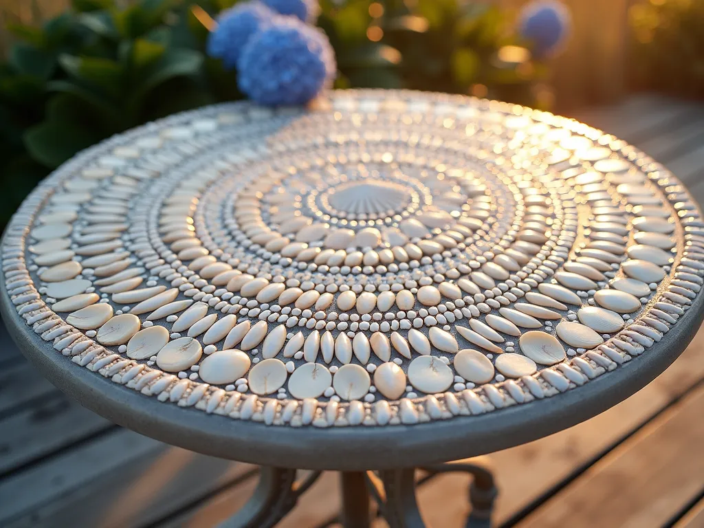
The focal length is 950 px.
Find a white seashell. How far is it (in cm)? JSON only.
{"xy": [137, 295], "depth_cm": 93.9}
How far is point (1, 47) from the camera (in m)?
1.740
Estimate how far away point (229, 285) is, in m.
0.948
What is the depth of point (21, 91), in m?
1.610
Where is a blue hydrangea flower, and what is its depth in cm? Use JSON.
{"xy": [286, 63], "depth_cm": 125.7}
